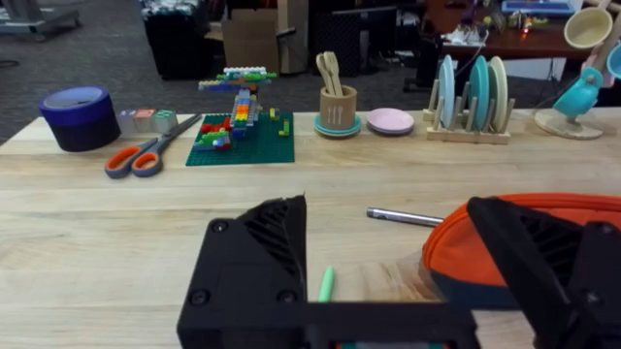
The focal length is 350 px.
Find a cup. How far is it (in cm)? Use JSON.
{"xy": [337, 107], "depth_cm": 55.3}
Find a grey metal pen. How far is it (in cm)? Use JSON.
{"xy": [378, 213], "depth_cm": 42.3}
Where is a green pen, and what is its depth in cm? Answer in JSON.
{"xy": [328, 275], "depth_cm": 35.2}
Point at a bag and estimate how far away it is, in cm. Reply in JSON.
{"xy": [458, 262], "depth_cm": 31.0}
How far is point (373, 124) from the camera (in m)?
0.586
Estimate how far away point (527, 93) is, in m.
2.725
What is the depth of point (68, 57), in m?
3.690
